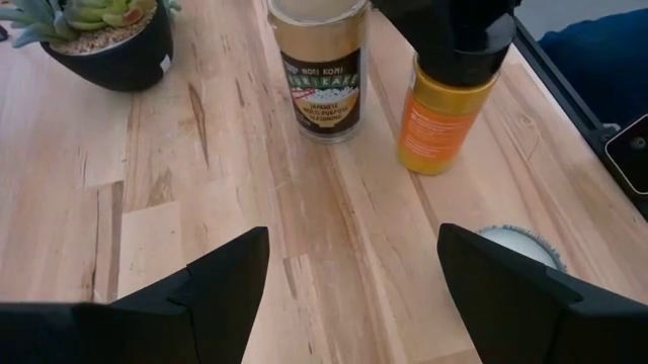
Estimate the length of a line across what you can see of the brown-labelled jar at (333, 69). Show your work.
Actual size ≈ 5.3 cm
Edges: (284, 69), (365, 69)
Size in pixels = 365 − 284 = 81 px
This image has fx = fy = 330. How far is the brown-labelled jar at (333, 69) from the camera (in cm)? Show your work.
Distance = focal length × actual size ÷ size in pixels = 330 × 5.3 ÷ 81 = 21.6 cm
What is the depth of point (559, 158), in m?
0.249
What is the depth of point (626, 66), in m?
0.522
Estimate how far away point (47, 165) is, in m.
0.279
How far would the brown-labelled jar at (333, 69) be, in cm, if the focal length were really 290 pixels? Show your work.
Distance = focal length × actual size ÷ size in pixels = 290 × 5.3 ÷ 81 = 19.0 cm
